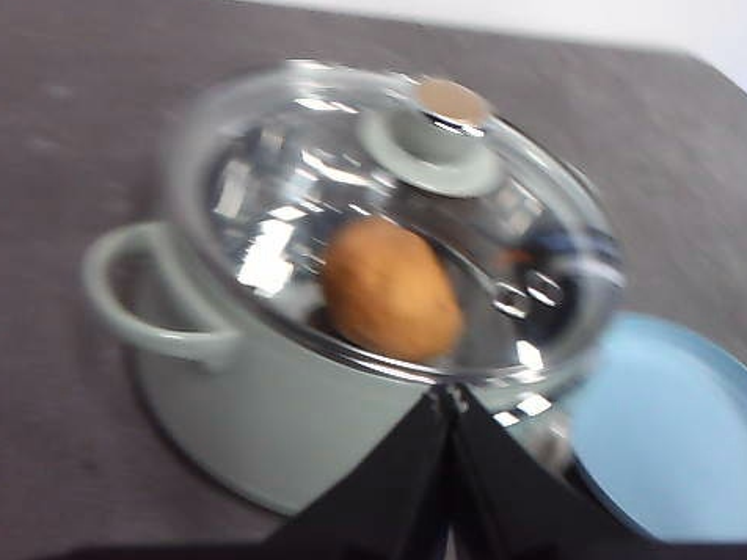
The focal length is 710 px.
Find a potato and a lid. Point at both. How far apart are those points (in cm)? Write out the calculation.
Potato: pixel (389, 292), depth ≈ 37.1 cm
Lid: pixel (245, 167), depth ≈ 36.9 cm
Difference in the image plane ≈ 9.9 cm
Depth difference = 37.1 − 36.9 = 0.2 cm
Straight-line distance = √(difference in the image plane² + depth difference²) = √(9.9² + 0.2²) = 9.9 cm
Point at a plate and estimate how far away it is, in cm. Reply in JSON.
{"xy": [685, 443], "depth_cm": 49.1}
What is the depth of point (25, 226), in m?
0.446
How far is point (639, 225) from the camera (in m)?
0.700
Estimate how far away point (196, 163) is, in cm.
32.4
